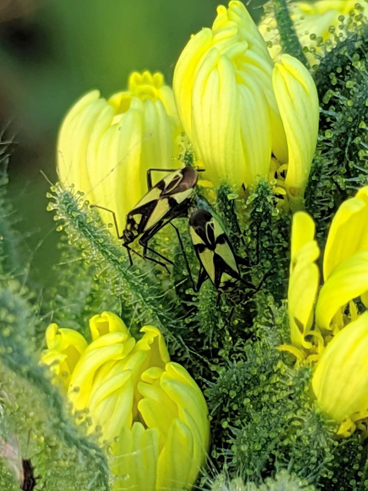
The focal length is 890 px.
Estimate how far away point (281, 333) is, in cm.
5.4
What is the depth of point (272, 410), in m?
0.054
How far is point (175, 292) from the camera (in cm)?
6.0
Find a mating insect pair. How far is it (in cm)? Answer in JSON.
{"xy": [199, 228], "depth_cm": 5.8}
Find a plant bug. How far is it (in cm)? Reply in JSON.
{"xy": [158, 209], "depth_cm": 6.1}
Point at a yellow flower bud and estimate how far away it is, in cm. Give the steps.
Pixel: (247, 105)
Opposite edges: (207, 29), (297, 206)
Size in pixels = sqrt((297 - 207)^2 + (206 - 29)^2) = 199 px
Physical size ≈ 1.3 cm
Distance = focal length * physical size / size in pixels = 890 * 1.3 / 199 = 5.8 cm
